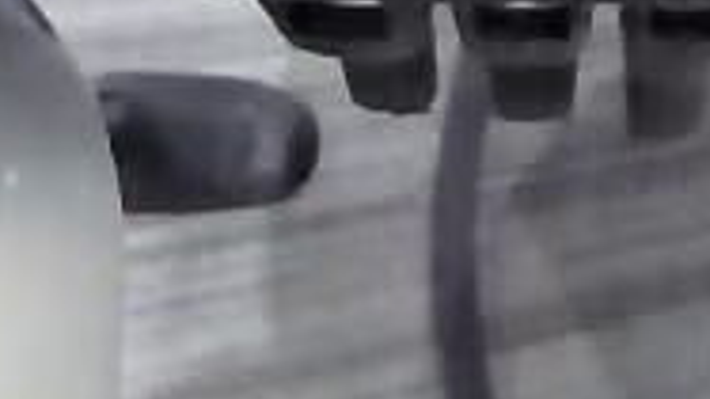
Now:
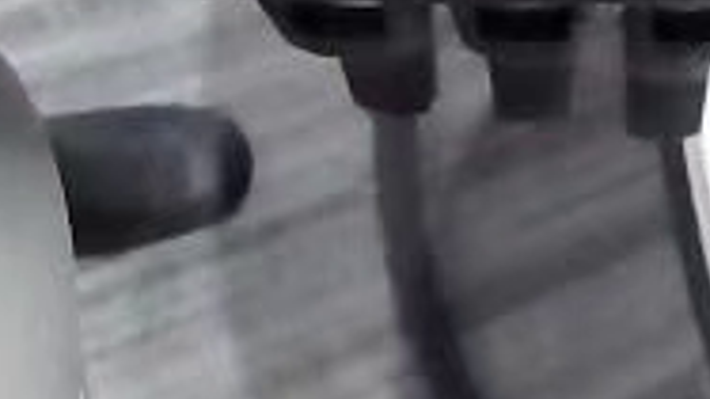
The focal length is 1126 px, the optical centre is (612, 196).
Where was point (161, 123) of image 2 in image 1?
[239, 97]
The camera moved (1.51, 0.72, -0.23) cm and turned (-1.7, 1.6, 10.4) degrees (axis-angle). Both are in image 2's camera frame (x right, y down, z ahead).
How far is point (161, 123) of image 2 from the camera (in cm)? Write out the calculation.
Match in image 1: (239, 97)
Lens distortion: small
Corrected for the turn = (239, 97) rotated by (1.7, -1.6, -10.4) degrees = (188, 135)
Parallax in x = 188 - 161 = 27 px
Pixels from centre = 188 - 612 = -424 px
Depth = (focal length * move right - pixels from centre * move ahead) / parallax = (1126 * 1.51 - (-424) * (-0.23)) / 27 = (1700.26 - 97.52) / 27 = 1602.74 / 27 = 59.4 cm
